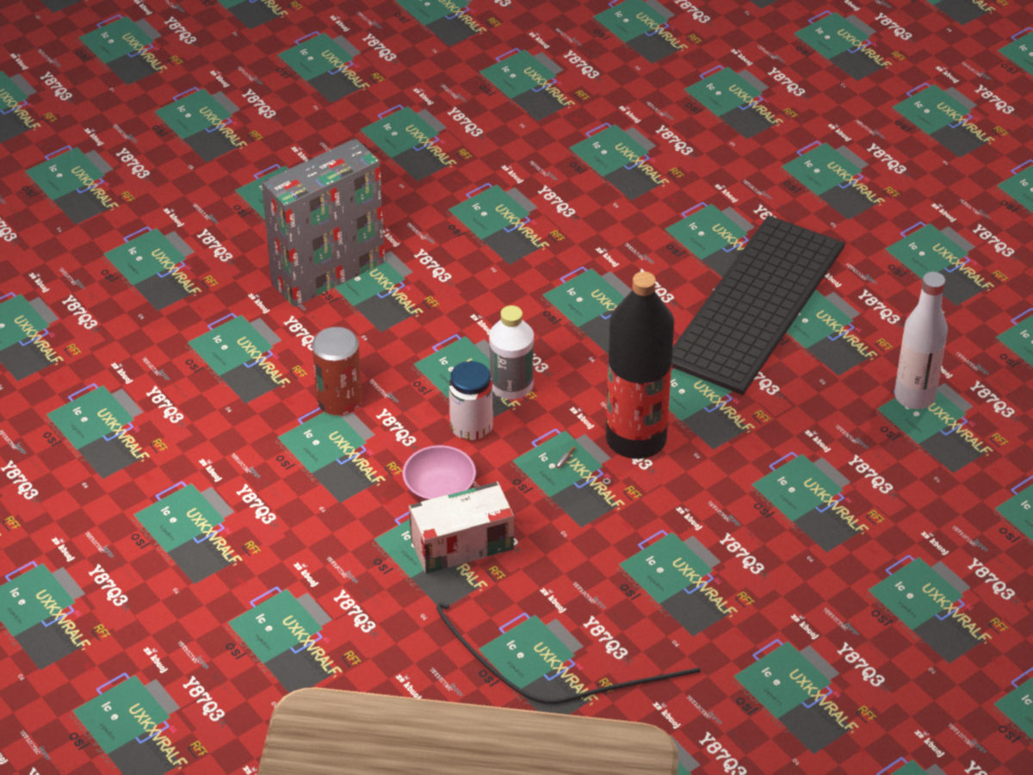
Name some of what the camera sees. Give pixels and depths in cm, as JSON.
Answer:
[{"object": "bottle", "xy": [511, 355], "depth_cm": 363.6}]

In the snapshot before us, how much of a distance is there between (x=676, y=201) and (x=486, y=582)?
821 mm

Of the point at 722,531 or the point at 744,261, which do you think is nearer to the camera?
the point at 722,531

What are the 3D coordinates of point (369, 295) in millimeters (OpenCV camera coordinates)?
(-221, -138, 3850)

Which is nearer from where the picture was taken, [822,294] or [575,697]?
[575,697]

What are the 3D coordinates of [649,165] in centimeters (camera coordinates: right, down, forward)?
(21.1, -35.2, 405.3)

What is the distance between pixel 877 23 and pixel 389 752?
2018mm

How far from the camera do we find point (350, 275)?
3.867 m

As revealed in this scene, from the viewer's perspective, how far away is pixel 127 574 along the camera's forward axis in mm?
3475

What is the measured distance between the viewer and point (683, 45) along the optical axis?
4262mm

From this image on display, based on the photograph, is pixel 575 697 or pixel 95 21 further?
pixel 95 21

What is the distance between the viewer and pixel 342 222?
12.407 ft

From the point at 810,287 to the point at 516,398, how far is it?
0.493 meters

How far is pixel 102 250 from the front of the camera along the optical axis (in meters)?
3.919

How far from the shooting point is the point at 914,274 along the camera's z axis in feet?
12.736

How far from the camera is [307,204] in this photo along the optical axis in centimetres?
371.1

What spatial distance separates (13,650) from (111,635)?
0.130 m

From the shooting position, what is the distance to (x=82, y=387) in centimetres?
371.9
